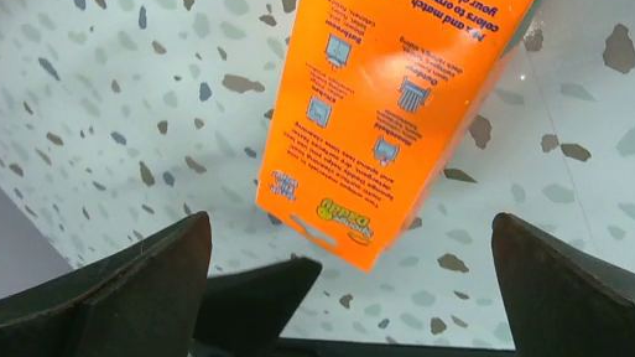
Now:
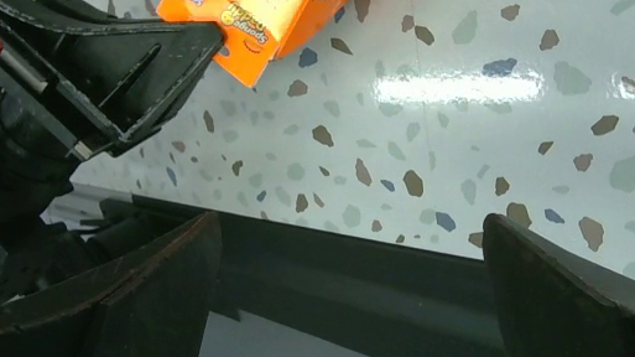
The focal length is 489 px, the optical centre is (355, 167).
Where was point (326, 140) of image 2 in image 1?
[457, 267]
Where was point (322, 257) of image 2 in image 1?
out of view
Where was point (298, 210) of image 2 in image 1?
[435, 332]
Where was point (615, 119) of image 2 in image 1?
out of view
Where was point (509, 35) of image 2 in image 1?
out of view
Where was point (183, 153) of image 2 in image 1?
hidden
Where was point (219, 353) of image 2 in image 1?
out of view
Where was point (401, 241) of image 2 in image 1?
hidden
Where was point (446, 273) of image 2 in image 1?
out of view
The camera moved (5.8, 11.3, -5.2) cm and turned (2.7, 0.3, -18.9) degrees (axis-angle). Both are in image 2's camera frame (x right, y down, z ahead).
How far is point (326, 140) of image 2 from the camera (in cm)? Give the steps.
Same point in image 1: (457, 267)
Lens distortion: small
Without the rotation = (457, 267) rotated by (-2.7, -0.3, 18.9) degrees = (414, 318)
Shift in y = 318 - 140 = 178 px
Pixels from centre = 318 - 167 = 151 px
Depth = (focal length × move down - pixels from centre × move ahead) / shift = (489 × 11.3 - 151 × (-5.2)) / 178 = (5525.7 - (-785.2)) / 178 = 6310.9 / 178 = 35.5 cm
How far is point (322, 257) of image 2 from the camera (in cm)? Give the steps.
Same point in image 1: out of view, so can't triangulate
Depth by eye ≈ 40.1 cm
